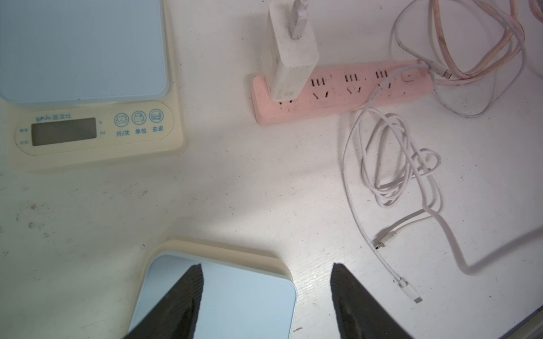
(1) Which way in the onboard image, up or down, gets the tool pointing at the pink power strip located at (338, 88)?
Solution: Up.
(2) Is the target, the pink power strip located at (338, 88), left or right of where the fingers are?
Solution: Right.
(3) If I'm the end effector, what's the offset to the white charger located at (289, 55) from my fingertips?
Solution: Right 16 mm, up 93 mm, forward 102 mm.
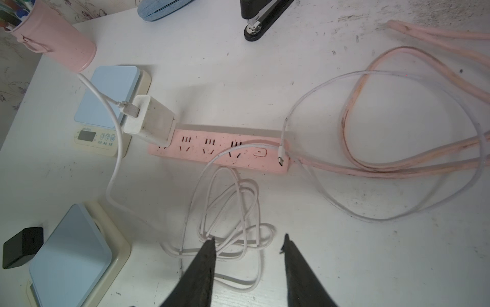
(4) Which way in the onboard image, up or down, gets the tool pointing at the white charger adapter located at (152, 126)?
Solution: Up.
(5) Is the target, the pink power strip located at (198, 146), left or right of where the fingers are?
Solution: Left.
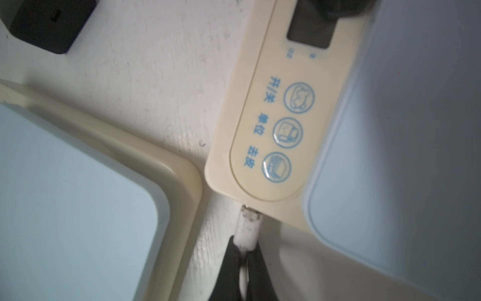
(6) Which way in the onboard image, up or down, gets the tool pointing at the black charger located at (45, 23)?
Solution: Up.
(7) Is the target, the black charger located at (45, 23), left or right of where the fingers are?
Solution: Left.
